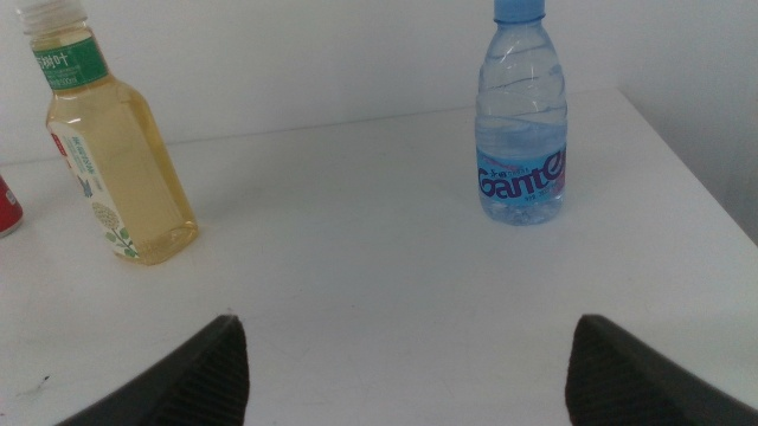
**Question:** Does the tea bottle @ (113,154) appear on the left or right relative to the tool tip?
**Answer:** left

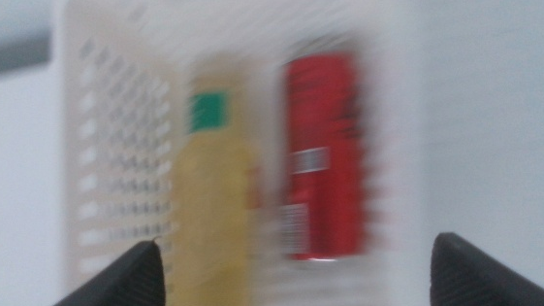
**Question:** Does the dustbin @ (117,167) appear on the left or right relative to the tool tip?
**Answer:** left

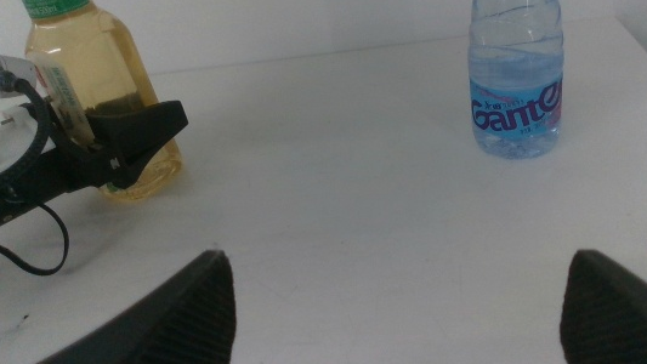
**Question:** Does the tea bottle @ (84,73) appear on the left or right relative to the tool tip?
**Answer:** left

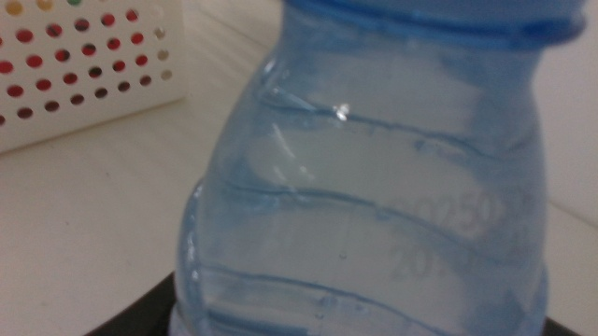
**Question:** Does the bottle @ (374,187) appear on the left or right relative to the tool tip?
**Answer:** right

